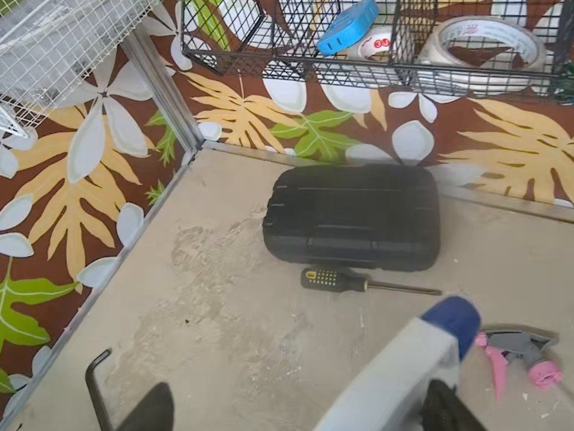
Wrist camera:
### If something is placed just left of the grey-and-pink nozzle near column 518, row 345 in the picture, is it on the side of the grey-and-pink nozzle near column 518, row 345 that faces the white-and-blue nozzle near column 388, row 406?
yes

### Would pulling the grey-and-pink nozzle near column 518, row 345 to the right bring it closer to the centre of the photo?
no

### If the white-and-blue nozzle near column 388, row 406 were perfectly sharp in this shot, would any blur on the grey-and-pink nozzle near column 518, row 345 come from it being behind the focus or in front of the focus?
behind the focus

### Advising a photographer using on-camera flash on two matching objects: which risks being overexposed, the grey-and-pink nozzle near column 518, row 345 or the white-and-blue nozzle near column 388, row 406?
the white-and-blue nozzle

